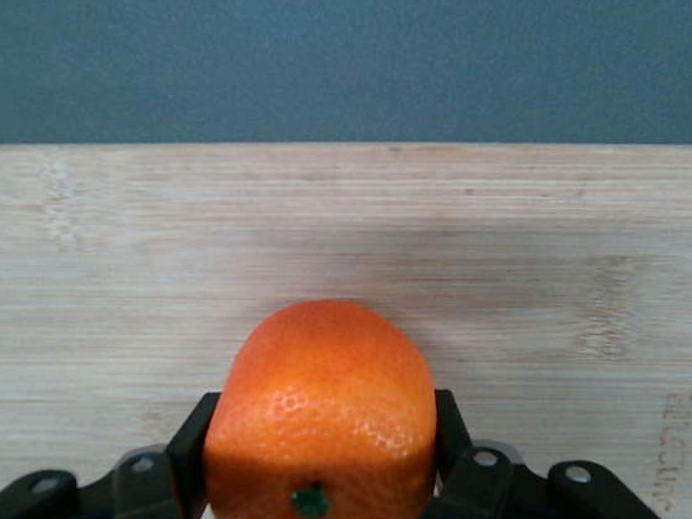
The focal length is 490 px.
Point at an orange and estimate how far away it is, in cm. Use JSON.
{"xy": [319, 448], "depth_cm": 11.5}
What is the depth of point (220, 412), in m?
0.127
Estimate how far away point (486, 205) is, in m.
0.156
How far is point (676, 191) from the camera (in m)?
0.154
